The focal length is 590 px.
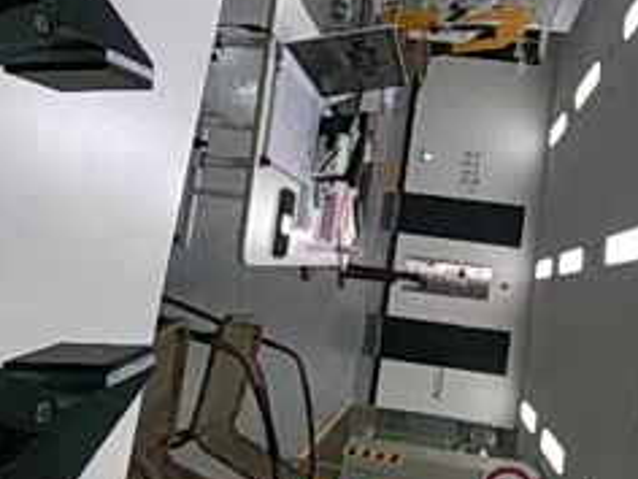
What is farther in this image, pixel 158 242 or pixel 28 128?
pixel 158 242

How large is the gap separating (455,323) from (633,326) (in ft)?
16.00

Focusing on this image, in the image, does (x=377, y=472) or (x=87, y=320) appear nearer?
(x=87, y=320)

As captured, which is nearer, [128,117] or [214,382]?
[128,117]

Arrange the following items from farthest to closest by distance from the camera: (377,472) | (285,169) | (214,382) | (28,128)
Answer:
(377,472), (214,382), (285,169), (28,128)

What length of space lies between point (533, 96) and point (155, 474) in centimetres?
871.2

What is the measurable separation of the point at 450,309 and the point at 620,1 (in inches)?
206.19

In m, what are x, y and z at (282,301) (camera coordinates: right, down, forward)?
(-0.263, 0.478, 4.665)

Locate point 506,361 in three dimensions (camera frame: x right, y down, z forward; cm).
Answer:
(307.6, 199.5, 935.4)

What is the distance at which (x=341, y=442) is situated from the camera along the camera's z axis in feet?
27.06

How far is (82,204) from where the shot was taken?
0.50 meters

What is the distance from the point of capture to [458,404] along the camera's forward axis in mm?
9598

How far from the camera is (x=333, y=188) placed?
1671 mm

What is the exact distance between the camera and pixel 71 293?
50.1 centimetres

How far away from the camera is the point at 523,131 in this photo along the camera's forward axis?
28.677ft

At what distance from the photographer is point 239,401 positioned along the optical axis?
2.10 m

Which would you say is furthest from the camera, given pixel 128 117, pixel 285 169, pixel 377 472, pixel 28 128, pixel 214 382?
pixel 377 472

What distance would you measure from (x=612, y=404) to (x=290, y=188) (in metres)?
4.68

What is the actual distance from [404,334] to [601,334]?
14.319 ft

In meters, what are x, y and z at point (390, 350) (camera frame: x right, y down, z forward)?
(1.204, 1.823, 9.698)

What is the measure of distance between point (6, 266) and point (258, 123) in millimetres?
772

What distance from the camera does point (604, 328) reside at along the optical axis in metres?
5.41

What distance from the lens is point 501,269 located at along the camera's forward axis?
29.734ft
